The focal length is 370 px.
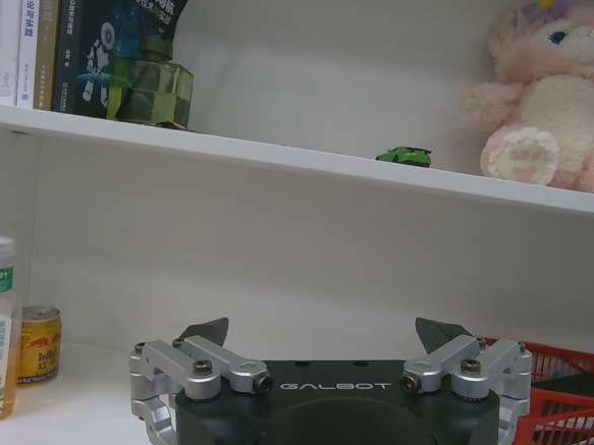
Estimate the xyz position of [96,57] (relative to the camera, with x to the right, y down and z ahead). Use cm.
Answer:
(-22.0, -18.1, 39.8)

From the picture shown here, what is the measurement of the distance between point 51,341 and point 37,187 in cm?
23.9

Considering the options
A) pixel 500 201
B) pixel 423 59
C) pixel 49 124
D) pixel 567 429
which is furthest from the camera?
pixel 423 59

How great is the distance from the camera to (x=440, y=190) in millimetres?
367

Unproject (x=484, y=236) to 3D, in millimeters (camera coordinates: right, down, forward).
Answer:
(282, 21, 555)

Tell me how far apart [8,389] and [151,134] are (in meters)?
0.319

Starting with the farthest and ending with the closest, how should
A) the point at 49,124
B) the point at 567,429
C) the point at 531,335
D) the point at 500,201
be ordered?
1. the point at 531,335
2. the point at 567,429
3. the point at 500,201
4. the point at 49,124

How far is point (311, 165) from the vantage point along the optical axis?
0.347 m

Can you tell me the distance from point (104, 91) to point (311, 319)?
41.5 centimetres

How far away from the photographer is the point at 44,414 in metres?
0.406

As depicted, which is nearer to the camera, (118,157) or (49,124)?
(49,124)

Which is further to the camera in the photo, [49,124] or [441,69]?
[441,69]

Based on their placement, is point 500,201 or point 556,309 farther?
point 556,309

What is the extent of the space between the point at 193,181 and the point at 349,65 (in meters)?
0.286

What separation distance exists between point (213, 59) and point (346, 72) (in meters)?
0.195

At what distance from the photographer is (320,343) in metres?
0.571

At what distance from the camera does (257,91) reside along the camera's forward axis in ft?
1.764

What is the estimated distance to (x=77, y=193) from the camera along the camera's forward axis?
55.0 cm

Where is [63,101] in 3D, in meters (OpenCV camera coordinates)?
(-0.243, -0.127, 0.378)

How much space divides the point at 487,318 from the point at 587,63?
0.363 meters

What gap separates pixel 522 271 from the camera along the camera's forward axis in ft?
1.835

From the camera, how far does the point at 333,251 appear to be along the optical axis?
0.557m

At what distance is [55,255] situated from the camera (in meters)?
0.559
